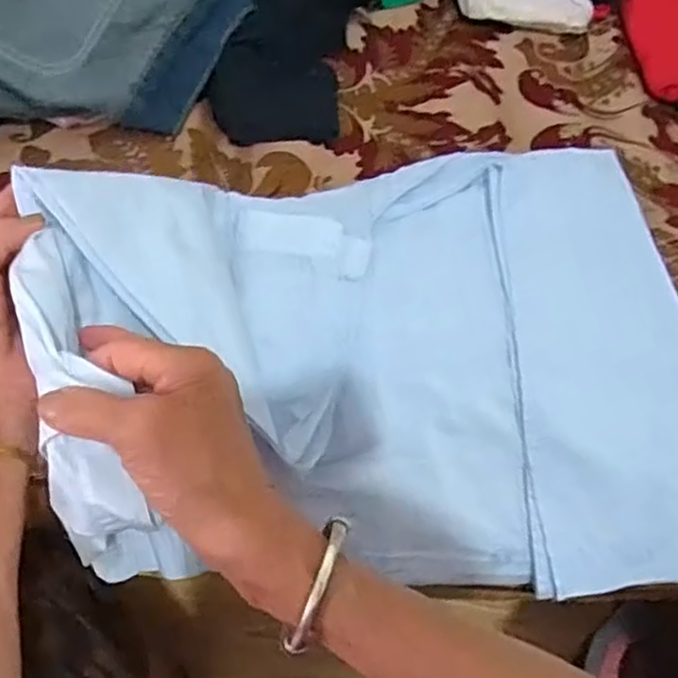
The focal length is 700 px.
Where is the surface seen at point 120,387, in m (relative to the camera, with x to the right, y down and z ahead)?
(-0.100, 0.022, 0.316)

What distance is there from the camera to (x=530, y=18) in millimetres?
602

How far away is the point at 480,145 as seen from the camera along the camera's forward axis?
1.821ft

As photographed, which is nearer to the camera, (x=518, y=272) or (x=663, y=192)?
(x=518, y=272)

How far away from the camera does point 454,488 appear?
44.3 centimetres

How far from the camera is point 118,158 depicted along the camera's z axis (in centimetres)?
50.3

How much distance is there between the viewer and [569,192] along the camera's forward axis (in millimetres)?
503

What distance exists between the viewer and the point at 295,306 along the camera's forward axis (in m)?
0.43

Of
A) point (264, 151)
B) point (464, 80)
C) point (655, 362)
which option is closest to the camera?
point (655, 362)

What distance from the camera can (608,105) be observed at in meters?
0.60

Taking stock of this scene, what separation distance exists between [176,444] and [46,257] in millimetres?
151

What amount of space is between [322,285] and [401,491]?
0.14 m

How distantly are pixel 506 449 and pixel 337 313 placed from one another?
0.443ft

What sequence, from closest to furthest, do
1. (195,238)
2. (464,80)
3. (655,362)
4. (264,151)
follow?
(195,238)
(655,362)
(264,151)
(464,80)

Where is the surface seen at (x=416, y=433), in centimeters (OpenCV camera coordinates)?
(4.8, 5.9, 44.0)

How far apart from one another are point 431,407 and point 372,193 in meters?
0.16

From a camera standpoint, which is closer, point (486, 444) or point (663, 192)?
point (486, 444)

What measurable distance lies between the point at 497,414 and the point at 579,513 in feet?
0.26

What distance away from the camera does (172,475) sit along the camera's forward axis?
0.28 meters

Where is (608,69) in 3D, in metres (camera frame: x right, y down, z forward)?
(0.230, -0.231, 0.616)

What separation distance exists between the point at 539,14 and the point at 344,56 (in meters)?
0.17

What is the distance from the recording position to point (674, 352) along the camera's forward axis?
1.526ft
